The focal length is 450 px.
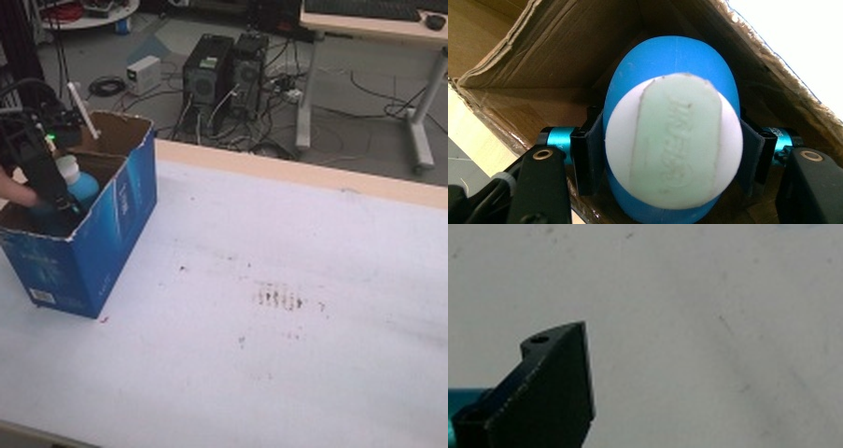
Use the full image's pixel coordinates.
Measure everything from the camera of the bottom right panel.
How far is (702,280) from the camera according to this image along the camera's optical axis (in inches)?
10.94

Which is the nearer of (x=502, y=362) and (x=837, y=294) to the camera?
(x=837, y=294)

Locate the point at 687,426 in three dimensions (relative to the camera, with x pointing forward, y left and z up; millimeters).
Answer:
(258, -25, -52)

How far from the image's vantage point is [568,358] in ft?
0.310

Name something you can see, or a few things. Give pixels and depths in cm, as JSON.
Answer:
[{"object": "stained white mat", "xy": [714, 227], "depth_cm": 28.5}]

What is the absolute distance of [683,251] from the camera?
0.287 meters

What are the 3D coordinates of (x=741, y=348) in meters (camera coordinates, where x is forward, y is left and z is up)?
(0.260, -0.057, -0.007)

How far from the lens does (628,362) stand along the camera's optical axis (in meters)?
0.277

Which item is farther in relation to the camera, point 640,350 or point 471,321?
point 471,321

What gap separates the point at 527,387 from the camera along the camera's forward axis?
7.7cm

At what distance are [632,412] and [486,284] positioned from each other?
136mm

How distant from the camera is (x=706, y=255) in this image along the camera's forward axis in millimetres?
282

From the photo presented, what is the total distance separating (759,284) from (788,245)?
32mm

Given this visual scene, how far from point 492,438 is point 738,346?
208mm

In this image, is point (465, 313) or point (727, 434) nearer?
point (727, 434)

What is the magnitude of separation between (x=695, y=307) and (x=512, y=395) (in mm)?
209

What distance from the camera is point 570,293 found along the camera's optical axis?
300 mm

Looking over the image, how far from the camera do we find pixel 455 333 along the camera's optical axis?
31.5 centimetres
